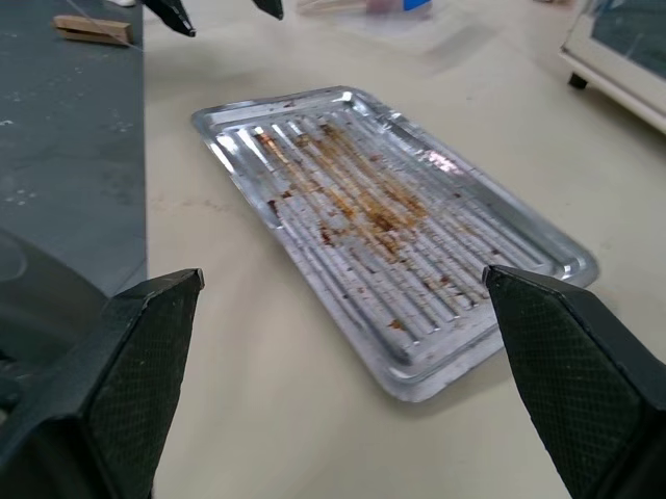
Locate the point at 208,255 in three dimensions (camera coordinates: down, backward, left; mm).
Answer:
(4, -225, 65)

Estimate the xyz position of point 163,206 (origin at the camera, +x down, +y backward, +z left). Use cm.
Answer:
(-2.5, -25.1, 10.0)

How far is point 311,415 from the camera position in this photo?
0.16 meters

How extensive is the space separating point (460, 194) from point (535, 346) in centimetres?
19.7

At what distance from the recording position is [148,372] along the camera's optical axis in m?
0.07

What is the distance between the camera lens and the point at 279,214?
23.7cm

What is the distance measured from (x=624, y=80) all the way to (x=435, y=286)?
28.0 cm

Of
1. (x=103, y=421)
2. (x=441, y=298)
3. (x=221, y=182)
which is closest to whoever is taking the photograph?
(x=103, y=421)

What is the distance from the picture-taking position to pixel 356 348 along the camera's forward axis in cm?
18.2

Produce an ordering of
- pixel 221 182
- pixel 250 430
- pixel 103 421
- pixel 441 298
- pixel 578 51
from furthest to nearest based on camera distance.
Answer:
pixel 578 51 → pixel 221 182 → pixel 441 298 → pixel 250 430 → pixel 103 421

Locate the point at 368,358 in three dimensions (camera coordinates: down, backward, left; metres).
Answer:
(0.048, -0.179, -0.018)

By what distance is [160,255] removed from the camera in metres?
0.22

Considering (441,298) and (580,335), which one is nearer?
(580,335)

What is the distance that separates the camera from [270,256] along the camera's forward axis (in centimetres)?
22.7

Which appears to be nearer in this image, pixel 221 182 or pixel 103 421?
pixel 103 421

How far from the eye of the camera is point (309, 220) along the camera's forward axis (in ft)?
0.79

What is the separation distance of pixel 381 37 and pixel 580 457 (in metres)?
0.49

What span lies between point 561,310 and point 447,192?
20.3cm

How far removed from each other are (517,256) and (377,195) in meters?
0.09

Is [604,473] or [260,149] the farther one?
[260,149]

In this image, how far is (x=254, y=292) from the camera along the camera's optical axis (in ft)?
0.68

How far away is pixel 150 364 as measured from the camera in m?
0.07

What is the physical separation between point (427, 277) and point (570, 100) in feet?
0.99
